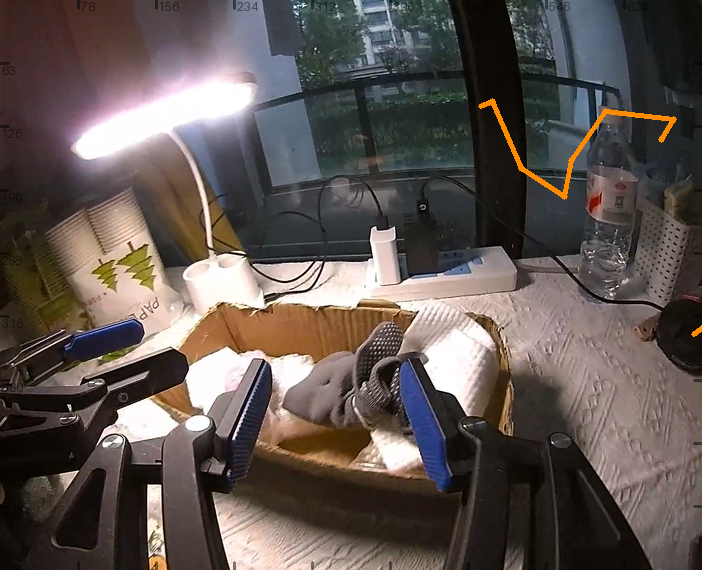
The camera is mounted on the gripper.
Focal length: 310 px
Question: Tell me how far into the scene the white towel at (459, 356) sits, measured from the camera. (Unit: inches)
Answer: 7.3 inches

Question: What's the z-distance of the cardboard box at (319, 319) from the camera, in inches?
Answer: 10.4 inches

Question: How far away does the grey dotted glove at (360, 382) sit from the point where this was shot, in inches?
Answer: 7.5 inches

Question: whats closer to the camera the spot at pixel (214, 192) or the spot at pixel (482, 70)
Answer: the spot at pixel (482, 70)

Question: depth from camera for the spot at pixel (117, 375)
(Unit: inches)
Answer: 3.9 inches

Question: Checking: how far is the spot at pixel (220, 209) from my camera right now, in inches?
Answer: 17.8 inches

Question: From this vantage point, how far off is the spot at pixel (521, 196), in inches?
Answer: 15.4 inches

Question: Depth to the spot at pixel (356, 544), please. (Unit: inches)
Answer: 5.8 inches

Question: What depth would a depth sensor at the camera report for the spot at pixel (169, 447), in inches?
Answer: 2.4 inches

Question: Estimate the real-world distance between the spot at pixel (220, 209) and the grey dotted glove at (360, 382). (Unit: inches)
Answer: 15.2 inches

